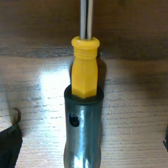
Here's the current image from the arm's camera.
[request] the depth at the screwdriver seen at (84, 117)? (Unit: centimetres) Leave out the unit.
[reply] 6.6
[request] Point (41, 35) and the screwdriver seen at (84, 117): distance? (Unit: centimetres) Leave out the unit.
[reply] 4.0
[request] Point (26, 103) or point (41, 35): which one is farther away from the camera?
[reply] point (26, 103)
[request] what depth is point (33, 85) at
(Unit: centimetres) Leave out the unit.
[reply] 8.0
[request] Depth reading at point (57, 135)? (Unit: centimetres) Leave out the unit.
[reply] 10.0
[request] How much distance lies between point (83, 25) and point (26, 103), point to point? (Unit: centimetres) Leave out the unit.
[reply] 5.5
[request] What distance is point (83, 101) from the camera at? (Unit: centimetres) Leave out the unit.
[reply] 6.4
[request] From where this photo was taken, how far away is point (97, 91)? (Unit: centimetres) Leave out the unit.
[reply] 6.8
